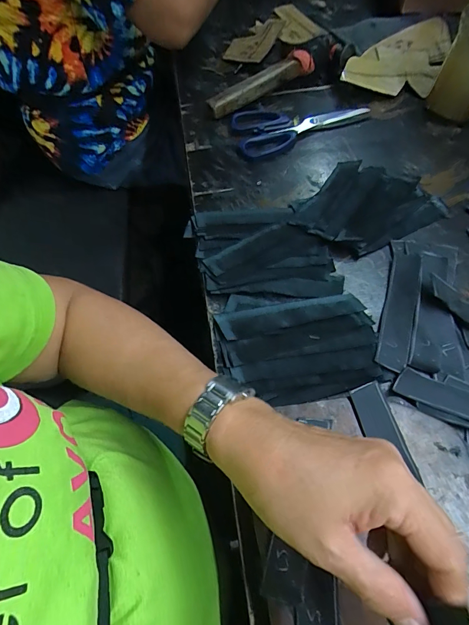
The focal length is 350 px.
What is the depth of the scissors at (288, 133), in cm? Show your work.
Edges: (237, 146), (370, 112)
Actual span across the line of sight ≈ 18.6 cm
Span in pixels = √((370 - 237)² + (146 - 112)²) = 137 px
Distance from the camera = focal length × actual span / span in pixels = 350 × 18.6 / 137 = 47.5 cm
